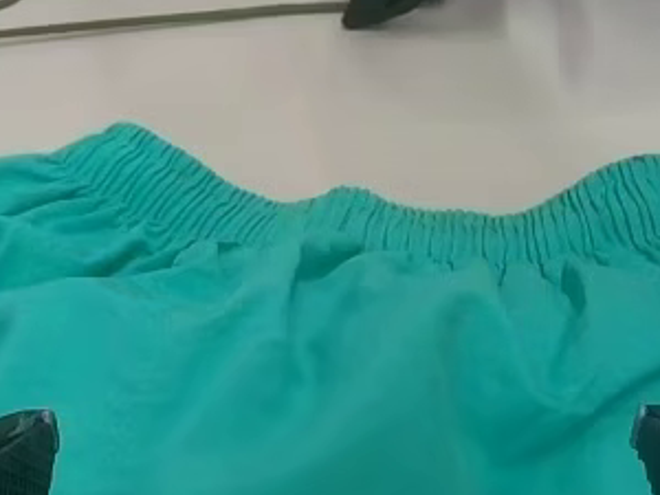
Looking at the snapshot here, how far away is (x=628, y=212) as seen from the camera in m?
0.23

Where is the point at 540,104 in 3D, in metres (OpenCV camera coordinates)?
(0.074, -0.050, 0.321)

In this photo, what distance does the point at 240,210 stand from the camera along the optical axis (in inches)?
10.21

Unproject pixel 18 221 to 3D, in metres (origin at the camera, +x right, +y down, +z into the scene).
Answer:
(-0.093, -0.008, 0.258)

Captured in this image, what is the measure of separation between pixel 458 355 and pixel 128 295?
0.09 m

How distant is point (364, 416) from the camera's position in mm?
178

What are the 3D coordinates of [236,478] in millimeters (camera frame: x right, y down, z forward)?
(-19, 47, 171)

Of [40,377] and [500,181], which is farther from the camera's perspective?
[500,181]

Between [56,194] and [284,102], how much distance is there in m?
0.10

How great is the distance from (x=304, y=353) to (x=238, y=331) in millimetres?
18

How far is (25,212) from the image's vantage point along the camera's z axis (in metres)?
0.26

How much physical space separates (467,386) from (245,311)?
5.9cm

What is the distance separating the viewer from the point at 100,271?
0.25 metres

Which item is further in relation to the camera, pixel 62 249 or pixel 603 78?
pixel 603 78

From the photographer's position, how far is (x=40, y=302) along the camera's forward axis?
9.02 inches

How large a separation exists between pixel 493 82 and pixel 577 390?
17.3cm

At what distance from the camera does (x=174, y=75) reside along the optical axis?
366mm

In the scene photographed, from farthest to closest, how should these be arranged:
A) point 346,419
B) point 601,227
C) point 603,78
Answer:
point 603,78 > point 601,227 > point 346,419

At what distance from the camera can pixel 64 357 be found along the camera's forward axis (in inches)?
8.35

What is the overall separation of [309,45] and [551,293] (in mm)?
195

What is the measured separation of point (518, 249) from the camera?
0.23 m

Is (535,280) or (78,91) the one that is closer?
(535,280)

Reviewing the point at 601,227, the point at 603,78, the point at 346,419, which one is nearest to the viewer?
the point at 346,419
